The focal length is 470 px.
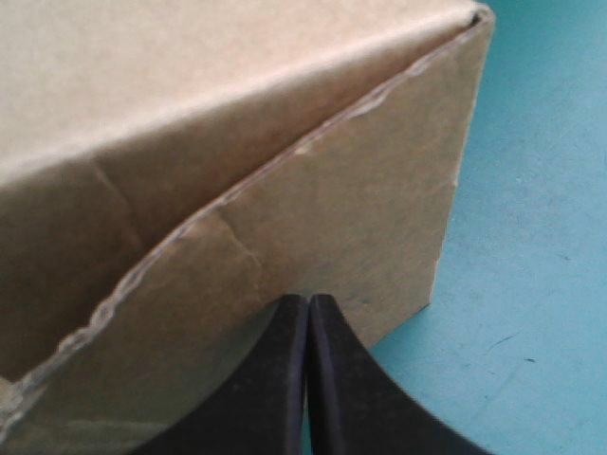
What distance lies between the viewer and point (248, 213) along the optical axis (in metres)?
0.090

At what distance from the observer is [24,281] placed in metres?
0.075

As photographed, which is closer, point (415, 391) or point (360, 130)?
point (360, 130)

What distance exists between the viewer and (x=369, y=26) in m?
0.089

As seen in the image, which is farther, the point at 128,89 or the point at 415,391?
the point at 415,391

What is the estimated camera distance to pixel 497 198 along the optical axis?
0.842 feet

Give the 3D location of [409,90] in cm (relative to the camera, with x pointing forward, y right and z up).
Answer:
(9.5, 2.2, 2.3)

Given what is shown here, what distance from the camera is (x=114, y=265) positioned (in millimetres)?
84

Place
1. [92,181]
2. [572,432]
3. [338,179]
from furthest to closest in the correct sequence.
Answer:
[572,432] → [338,179] → [92,181]

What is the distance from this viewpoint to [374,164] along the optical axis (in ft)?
0.349

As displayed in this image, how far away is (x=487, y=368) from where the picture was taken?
0.719 feet

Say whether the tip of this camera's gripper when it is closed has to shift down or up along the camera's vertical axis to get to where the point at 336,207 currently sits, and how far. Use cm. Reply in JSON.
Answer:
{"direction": "up", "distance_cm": 3.2}

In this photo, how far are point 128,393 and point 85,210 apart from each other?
4.8 cm

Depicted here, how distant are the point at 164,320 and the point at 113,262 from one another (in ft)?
0.058

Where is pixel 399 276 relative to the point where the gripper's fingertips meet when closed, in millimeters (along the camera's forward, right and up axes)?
(53, 35, 6)

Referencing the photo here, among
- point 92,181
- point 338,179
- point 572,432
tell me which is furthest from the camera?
point 572,432

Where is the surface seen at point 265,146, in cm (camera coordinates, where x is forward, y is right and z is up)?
(8.6, -0.7, 1.1)

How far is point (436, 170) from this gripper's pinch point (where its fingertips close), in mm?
55

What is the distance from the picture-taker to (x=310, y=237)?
110 mm

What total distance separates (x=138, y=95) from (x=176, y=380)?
6.8cm

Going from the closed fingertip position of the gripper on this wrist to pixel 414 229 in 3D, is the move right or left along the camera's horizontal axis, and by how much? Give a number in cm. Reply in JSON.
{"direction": "right", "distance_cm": 3.5}

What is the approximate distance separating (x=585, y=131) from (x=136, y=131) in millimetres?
272

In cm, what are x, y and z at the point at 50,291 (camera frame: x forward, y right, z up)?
(8.0, -4.2, -1.4)

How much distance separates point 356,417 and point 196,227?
0.041 metres

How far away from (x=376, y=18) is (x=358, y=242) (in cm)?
6.1

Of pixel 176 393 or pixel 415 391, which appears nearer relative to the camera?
pixel 176 393

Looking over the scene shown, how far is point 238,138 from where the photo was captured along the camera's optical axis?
81 mm
